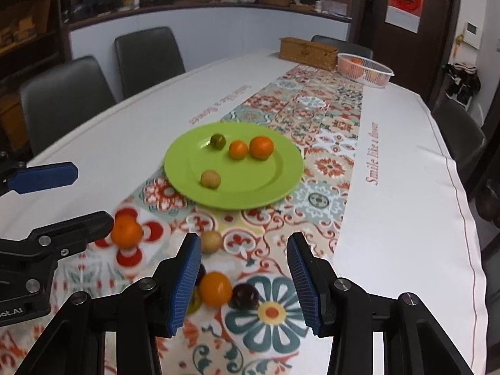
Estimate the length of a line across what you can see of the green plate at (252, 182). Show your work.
Actual size ≈ 21.8 cm
Opposite edges: (164, 165), (304, 165)
Size in pixels = 304 - 164 = 140 px
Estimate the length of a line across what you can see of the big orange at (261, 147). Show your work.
Actual size ≈ 4.0 cm
Opposite edges: (249, 144), (273, 150)
Size in pixels = √((273 - 249)² + (150 - 144)²) = 25 px
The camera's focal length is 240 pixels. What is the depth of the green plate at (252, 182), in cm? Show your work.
Depth = focal length × actual size / size in pixels = 240 × 21.8 / 140 = 37.4 cm
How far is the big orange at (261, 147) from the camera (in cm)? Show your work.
Depth = focal length × actual size / size in pixels = 240 × 4.0 / 25 = 38.4 cm
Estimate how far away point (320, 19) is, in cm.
156.4
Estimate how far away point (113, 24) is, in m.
0.845
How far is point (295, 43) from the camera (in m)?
0.932
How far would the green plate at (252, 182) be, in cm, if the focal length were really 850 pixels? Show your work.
Depth = focal length × actual size / size in pixels = 850 × 21.8 / 140 = 132.4 cm
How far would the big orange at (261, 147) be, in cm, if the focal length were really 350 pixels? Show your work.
Depth = focal length × actual size / size in pixels = 350 × 4.0 / 25 = 56.0 cm
